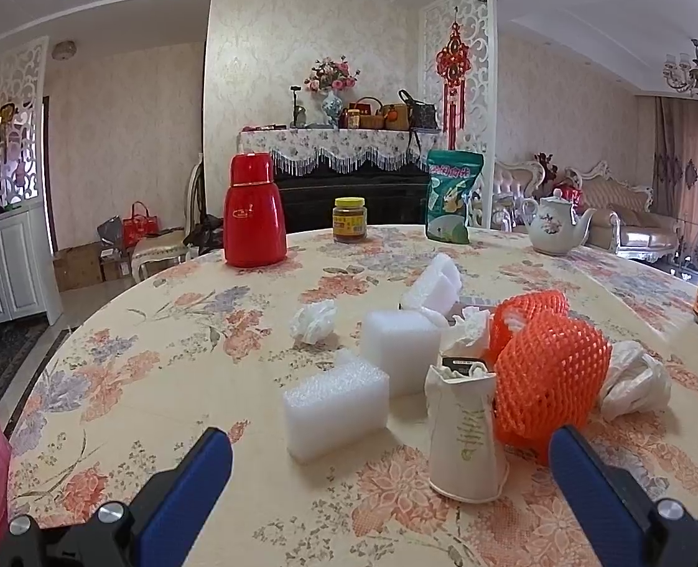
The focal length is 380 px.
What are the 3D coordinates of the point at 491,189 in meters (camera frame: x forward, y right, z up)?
(2.514, 0.982, 0.677)

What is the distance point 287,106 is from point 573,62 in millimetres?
3514

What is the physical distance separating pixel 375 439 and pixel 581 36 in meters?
4.536

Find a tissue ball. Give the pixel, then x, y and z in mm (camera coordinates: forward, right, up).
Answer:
(316, 319), at (448, -38, -41)

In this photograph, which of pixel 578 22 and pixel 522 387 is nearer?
pixel 522 387

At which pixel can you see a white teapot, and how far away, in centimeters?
[555, 222], 84.3 centimeters

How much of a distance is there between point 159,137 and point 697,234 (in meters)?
6.643

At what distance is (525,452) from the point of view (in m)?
0.255

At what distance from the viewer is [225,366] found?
402 millimetres

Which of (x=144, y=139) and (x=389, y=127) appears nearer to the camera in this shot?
(x=389, y=127)

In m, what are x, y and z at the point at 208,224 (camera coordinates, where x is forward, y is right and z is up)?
(2.483, -0.958, 0.412)

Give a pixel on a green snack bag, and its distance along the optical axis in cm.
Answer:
(453, 198), 93.6 cm

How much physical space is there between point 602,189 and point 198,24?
486.1cm

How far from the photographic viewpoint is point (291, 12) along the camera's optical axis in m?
2.472

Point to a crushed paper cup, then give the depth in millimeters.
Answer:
[465,434], 212 millimeters

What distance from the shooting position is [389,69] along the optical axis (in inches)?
113.65

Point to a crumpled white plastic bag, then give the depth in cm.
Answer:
[636, 381], 26.3 cm

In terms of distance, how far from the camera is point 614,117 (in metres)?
3.958

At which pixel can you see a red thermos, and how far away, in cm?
[254,213], 75.9 cm

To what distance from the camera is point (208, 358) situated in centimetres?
41.9

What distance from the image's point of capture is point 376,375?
286 mm

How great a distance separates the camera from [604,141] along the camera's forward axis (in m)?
3.985

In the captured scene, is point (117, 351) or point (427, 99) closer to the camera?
point (117, 351)
